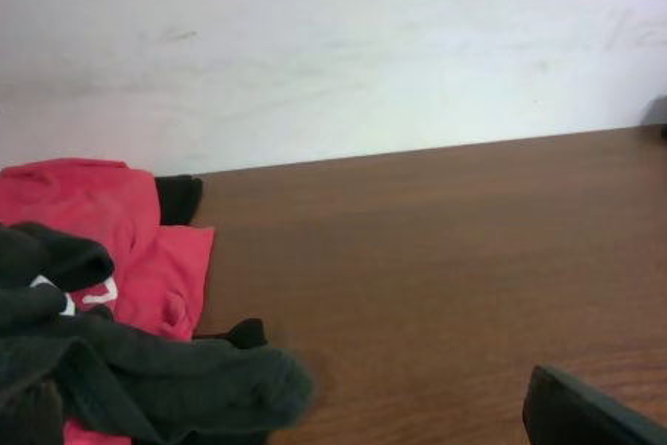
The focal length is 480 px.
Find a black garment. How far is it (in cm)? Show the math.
Position in the image: (180, 189)
Edges: (159, 200), (199, 200)
Size in pixels = 199 - 159 = 40 px
Actual size ≈ 4.4 cm
Depth = focal length × actual size / size in pixels = 480 × 4.4 / 40 = 52.8 cm
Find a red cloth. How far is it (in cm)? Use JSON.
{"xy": [87, 196], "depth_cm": 52.0}
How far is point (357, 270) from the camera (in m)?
0.417
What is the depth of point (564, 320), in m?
0.347
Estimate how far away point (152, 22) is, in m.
0.526
